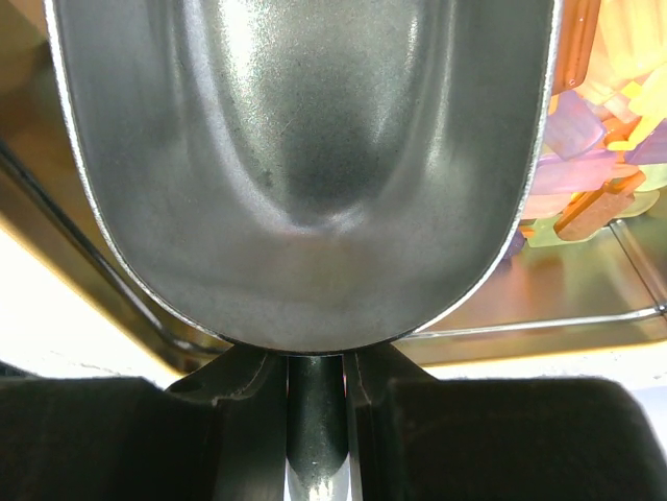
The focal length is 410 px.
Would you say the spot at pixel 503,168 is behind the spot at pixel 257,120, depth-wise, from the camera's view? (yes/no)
No.
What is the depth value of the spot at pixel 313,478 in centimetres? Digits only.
9.8
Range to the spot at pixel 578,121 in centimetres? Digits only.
11.9
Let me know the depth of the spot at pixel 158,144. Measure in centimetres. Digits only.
9.2
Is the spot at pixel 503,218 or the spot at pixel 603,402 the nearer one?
spot at pixel 603,402
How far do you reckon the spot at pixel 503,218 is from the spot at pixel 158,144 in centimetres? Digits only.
7.7
